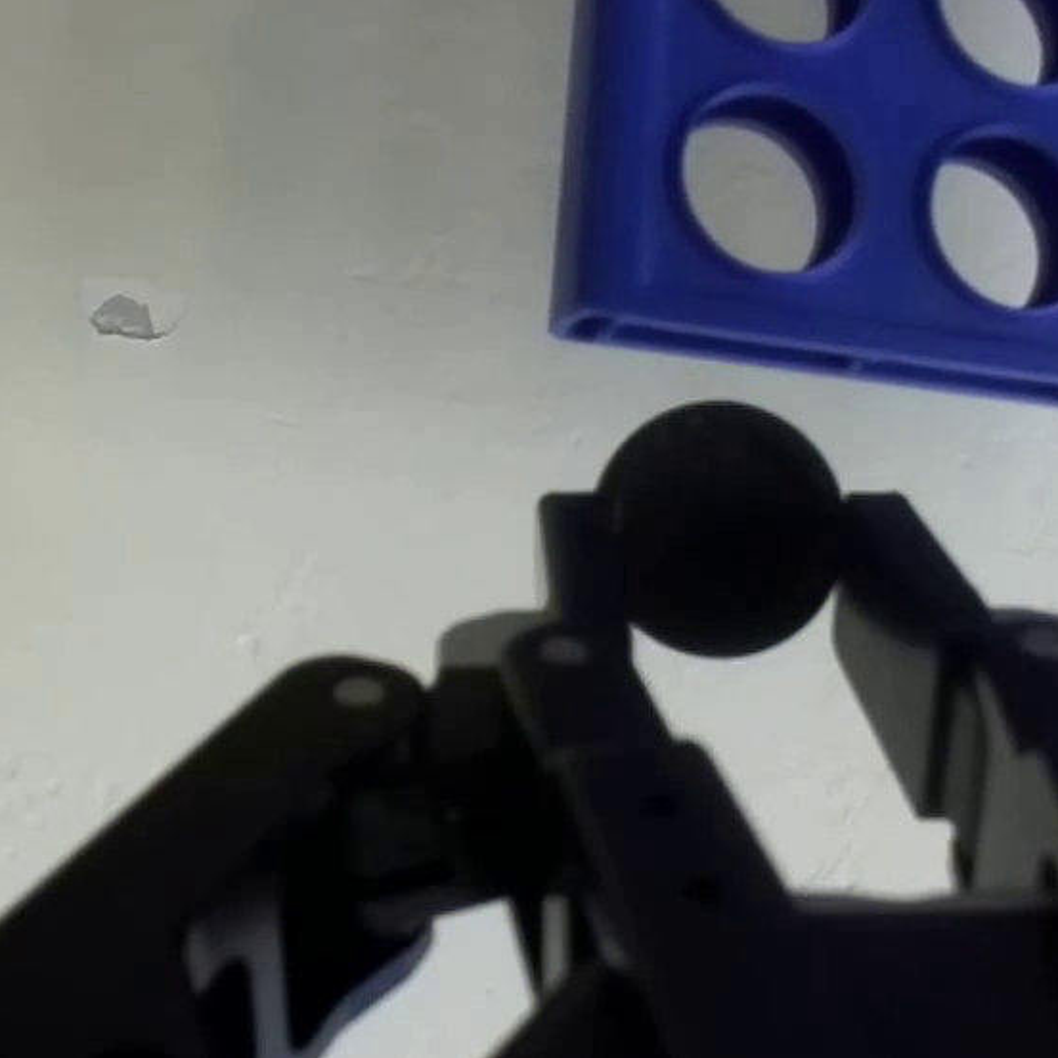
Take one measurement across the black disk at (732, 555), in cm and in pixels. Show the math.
True size ≈ 3.1 cm
Endpoints: (700, 402), (753, 653)
Size in the image = sqrt((753 - 700)^2 + (653 - 402)^2) = 257 px
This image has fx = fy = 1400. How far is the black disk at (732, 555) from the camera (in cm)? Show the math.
Distance = focal length * true size / size in the image = 1400 * 3.1 / 257 = 16.9 cm
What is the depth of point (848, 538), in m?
0.162
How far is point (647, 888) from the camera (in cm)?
8.8
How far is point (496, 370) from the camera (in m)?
0.297
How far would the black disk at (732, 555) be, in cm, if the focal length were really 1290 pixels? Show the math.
Distance = focal length * true size / size in the image = 1290 * 3.1 / 257 = 15.6 cm
